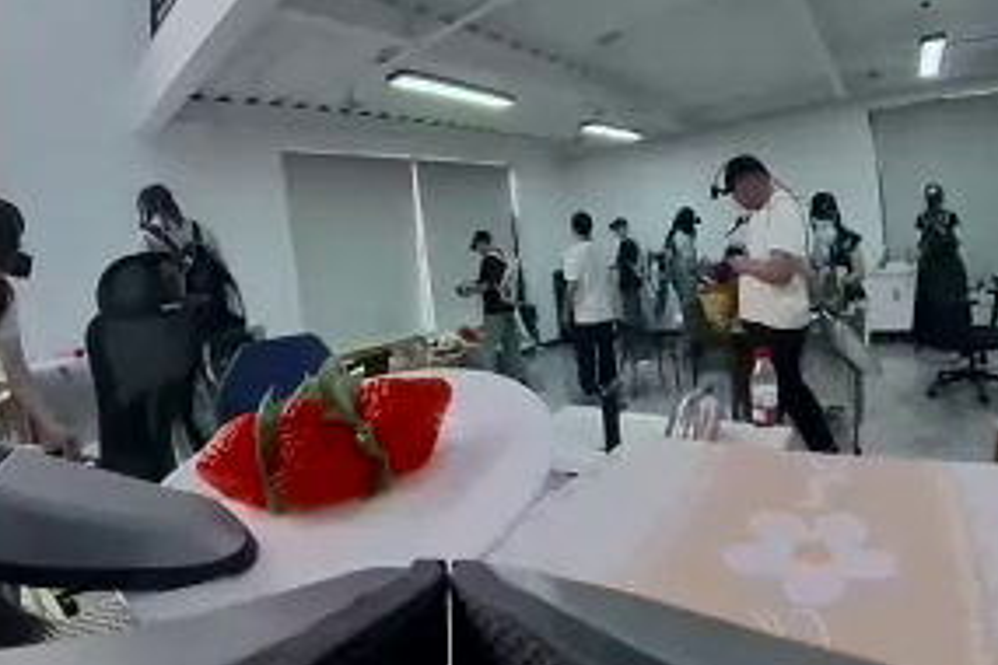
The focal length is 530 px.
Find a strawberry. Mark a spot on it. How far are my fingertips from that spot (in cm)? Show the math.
Where the fingertips would meet: at (416, 550), depth ≈ 10.7 cm
Strawberry: at (404, 411), depth ≈ 18.4 cm
Forward = object depth - fingertip depth = 18.4 - 10.7 = 7.7 cm
Right of the fingertips ≈ -0.9 cm
Down from the fingertips ≈ -1.4 cm
Distance = sqrt(forward^2 + right^2 + down^2) = sqrt(7.7^2 + (-0.9)^2 + (-1.4)^2) = 7.9 cm
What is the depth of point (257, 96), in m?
4.014
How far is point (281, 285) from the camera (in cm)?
443.5
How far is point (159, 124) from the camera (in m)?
3.545
